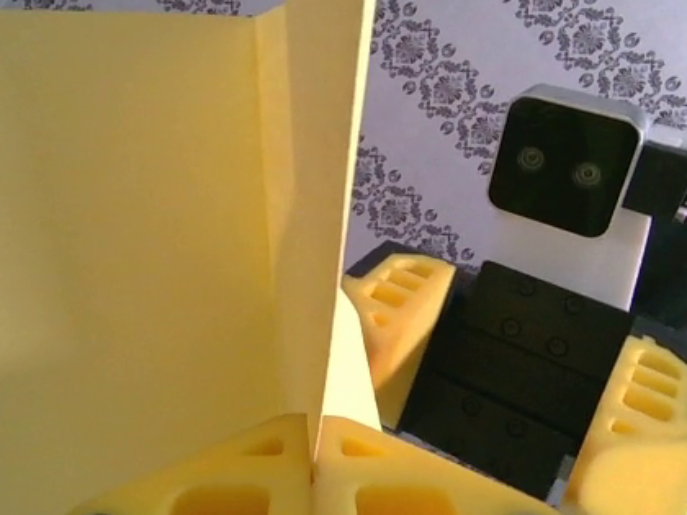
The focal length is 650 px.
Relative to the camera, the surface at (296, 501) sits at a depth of 0.070 m.
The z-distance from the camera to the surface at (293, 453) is 0.080 m.
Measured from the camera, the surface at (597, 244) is 0.215 m away.
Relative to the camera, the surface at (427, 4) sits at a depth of 0.667 m.
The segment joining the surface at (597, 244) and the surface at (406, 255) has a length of 0.063 m.
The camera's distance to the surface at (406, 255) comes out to 0.214 m.
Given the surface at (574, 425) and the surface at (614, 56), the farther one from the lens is the surface at (614, 56).
